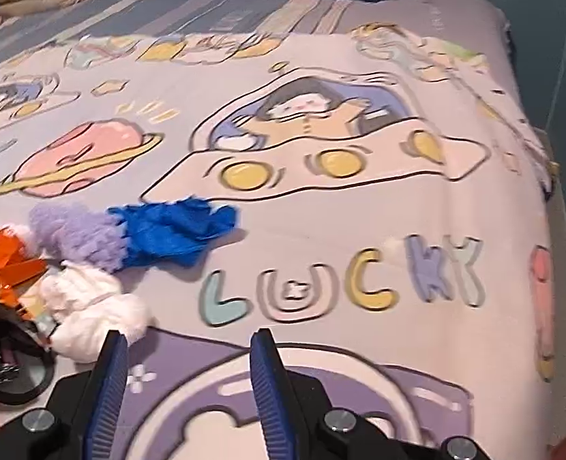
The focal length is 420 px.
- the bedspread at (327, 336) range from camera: 10.2 in
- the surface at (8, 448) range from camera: 2.3 in
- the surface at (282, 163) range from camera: 15.4 in
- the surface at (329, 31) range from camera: 32.2 in
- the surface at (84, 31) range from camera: 41.0 in
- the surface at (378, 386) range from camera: 9.3 in
